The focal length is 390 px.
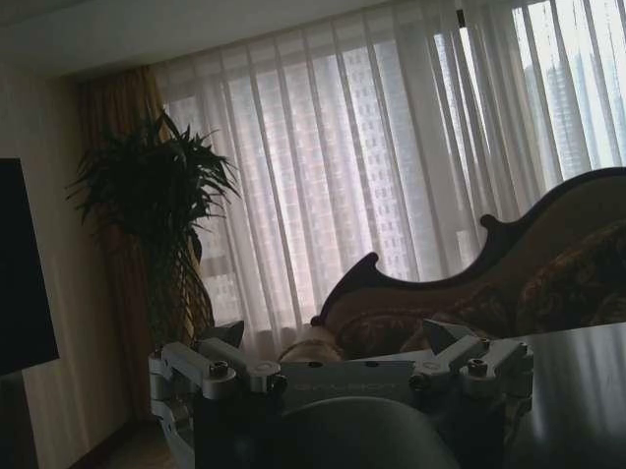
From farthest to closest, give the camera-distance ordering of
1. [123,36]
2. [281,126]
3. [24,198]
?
[281,126]
[123,36]
[24,198]

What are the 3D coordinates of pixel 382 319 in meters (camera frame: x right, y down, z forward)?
(0.280, 0.342, 1.563)

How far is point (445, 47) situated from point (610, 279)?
5.286 feet

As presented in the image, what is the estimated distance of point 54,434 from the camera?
1.905m

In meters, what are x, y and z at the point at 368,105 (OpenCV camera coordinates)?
(0.340, -0.790, 2.374)

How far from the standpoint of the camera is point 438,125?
2320mm

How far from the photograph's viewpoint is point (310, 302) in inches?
95.70

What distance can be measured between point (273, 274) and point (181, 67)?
4.877 feet

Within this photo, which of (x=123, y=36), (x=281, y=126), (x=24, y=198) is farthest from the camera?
(x=281, y=126)

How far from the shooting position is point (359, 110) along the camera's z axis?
2381 millimetres

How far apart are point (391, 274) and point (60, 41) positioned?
84.92 inches

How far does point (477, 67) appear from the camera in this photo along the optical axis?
2.301 meters

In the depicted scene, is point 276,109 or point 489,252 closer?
point 489,252

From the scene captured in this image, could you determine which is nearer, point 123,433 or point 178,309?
point 178,309

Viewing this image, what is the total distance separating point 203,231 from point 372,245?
1.093 m

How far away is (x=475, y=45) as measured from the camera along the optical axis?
7.547 feet

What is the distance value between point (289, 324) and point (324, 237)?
1.962 feet

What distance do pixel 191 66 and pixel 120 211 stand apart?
4.274ft

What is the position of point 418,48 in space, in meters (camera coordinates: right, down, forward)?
(0.638, -1.123, 2.331)

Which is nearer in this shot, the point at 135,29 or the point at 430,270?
the point at 135,29

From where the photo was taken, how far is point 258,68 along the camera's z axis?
246.6 centimetres

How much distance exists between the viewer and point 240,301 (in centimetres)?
250.8

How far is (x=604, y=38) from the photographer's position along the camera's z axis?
7.245ft
